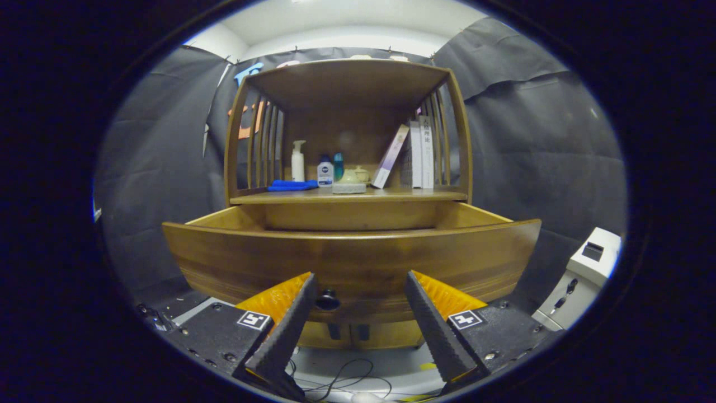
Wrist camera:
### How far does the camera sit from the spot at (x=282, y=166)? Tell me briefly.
I'd say 0.666 meters.

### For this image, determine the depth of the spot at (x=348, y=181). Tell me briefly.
It's 0.386 meters away.

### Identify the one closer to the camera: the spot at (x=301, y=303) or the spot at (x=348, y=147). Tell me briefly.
The spot at (x=301, y=303) is closest.

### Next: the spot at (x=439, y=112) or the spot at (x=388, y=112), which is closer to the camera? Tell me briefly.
The closer one is the spot at (x=439, y=112).

